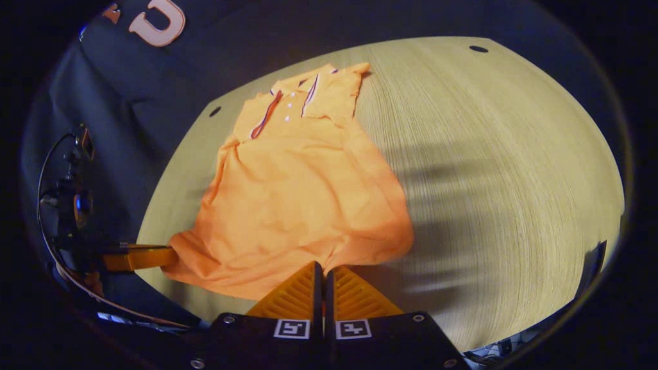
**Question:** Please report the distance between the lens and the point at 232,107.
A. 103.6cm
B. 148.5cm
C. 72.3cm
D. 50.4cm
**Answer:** D

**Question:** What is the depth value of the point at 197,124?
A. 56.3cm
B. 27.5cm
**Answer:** A

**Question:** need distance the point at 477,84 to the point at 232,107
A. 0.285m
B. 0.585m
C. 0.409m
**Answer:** B

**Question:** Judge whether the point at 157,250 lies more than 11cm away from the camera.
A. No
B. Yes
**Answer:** B

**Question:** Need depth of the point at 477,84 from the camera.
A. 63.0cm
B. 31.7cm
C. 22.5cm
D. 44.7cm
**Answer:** C

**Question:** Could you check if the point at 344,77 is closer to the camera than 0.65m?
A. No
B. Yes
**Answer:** B

